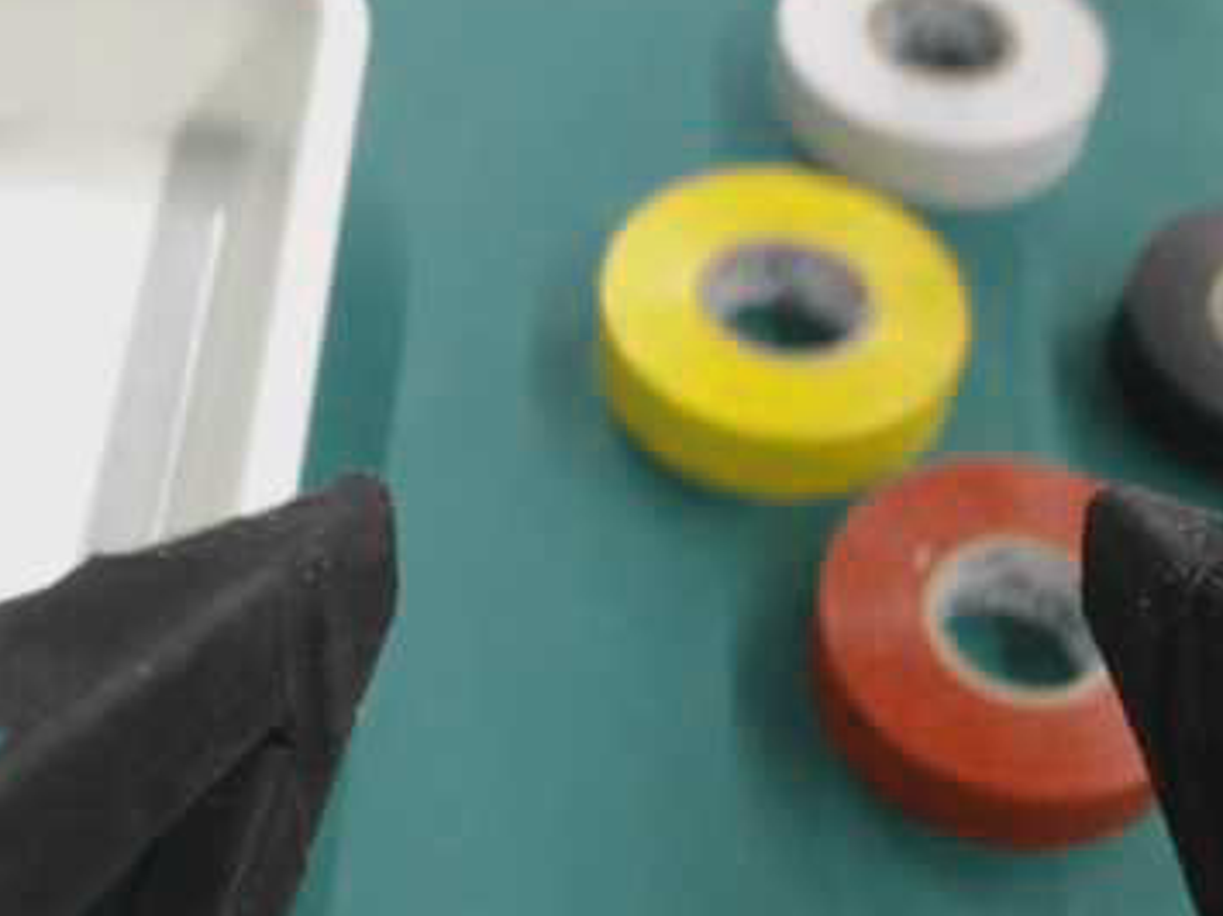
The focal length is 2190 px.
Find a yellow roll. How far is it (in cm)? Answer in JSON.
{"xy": [780, 311], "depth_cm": 44.9}
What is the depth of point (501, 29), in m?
0.508
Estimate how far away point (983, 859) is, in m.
0.374
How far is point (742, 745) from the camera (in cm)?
38.2
